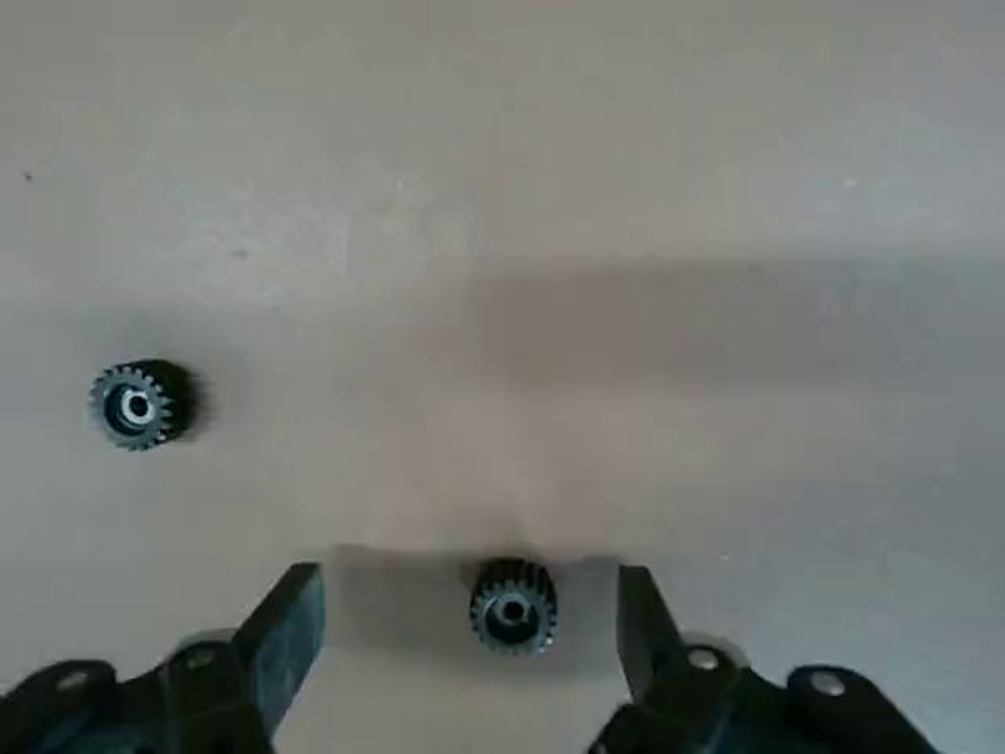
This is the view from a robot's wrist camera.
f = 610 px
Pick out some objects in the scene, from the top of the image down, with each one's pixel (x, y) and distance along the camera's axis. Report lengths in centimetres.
1. black gear: [142, 404]; 15.4 cm
2. black gear: [514, 600]; 15.1 cm

